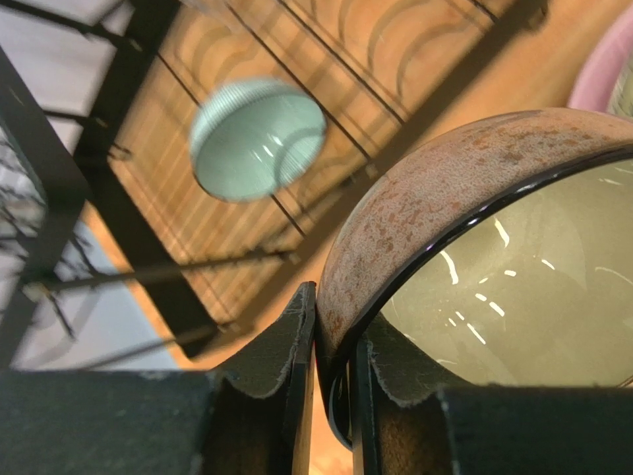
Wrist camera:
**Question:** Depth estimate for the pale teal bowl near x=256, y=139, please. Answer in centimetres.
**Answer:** ~34 cm

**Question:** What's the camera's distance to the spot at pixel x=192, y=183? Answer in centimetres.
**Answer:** ~49 cm

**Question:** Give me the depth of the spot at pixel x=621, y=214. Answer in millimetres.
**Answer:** ~133 mm

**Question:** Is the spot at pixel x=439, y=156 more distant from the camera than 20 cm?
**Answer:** no

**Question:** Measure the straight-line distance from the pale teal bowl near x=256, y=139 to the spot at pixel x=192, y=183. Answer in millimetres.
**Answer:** ~171 mm

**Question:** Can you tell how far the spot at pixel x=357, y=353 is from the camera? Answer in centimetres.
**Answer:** ~9 cm

